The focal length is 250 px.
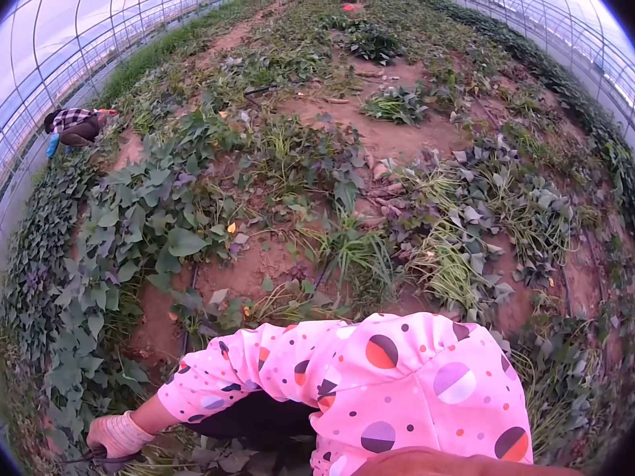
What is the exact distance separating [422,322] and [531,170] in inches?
56.06

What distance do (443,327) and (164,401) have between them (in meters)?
0.350

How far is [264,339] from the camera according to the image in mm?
285

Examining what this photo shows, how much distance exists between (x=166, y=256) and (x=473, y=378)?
0.869 meters

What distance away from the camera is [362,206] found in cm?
106.6

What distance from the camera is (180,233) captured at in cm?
72.7

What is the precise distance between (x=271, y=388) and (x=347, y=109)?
5.209 feet

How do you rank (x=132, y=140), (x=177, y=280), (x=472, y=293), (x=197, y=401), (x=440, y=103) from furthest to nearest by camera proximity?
(x=132, y=140), (x=440, y=103), (x=177, y=280), (x=472, y=293), (x=197, y=401)

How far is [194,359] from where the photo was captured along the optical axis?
276 mm

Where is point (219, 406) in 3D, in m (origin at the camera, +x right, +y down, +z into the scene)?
(-0.134, 0.237, 0.260)

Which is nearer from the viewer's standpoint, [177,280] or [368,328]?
[368,328]

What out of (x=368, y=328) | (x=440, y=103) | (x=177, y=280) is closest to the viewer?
(x=368, y=328)

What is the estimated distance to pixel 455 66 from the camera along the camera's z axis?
1.654 metres

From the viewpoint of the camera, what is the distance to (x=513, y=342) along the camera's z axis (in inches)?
25.39

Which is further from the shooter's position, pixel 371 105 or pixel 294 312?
pixel 371 105

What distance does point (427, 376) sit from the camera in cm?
13.9

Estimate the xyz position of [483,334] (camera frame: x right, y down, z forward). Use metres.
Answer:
(0.139, 0.080, 0.157)

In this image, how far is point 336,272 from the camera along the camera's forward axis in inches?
32.88

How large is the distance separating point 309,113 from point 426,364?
1.481 m

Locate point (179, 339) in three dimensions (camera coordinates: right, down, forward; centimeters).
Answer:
(-52.4, 39.1, 76.7)

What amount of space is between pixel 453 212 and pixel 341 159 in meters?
0.545

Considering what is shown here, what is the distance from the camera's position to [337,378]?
17.9cm
